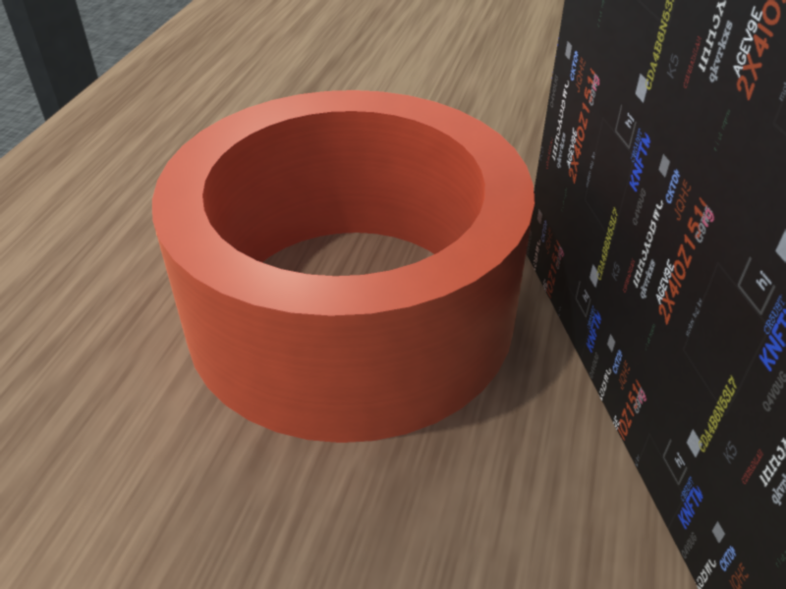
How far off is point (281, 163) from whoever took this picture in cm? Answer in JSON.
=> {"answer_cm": 23.5}
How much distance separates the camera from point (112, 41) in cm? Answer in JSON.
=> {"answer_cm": 209.3}
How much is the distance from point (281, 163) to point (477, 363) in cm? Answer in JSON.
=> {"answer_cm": 9.0}
